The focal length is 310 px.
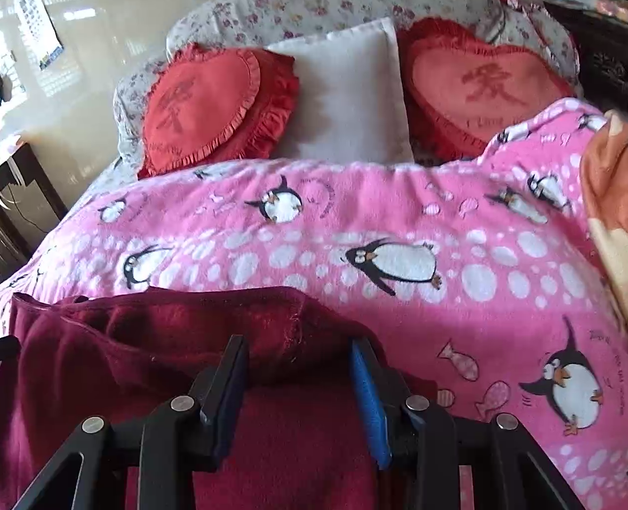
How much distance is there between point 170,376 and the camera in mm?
114

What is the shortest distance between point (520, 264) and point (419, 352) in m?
0.074

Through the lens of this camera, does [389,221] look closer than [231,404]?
No

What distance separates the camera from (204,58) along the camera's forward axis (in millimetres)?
505

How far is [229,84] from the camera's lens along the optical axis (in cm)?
47.4

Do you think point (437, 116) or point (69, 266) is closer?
point (69, 266)

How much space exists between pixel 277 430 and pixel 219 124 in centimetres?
50.9

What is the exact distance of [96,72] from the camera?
85.4 centimetres

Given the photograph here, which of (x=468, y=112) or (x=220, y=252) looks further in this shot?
(x=468, y=112)

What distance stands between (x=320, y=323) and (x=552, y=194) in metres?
0.266

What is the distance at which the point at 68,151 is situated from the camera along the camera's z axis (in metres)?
1.105

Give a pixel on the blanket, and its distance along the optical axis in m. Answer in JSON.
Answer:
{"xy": [465, 232], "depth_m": 0.179}

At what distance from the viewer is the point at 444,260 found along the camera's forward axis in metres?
0.155

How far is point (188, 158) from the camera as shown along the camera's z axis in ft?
1.700

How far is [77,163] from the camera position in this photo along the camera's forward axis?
3.802ft

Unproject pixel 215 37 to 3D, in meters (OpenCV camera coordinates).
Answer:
(-0.227, -0.535, 0.584)

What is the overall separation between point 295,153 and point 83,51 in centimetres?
113.8

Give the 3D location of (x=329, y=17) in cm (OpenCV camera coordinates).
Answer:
(4.5, -53.6, 54.3)
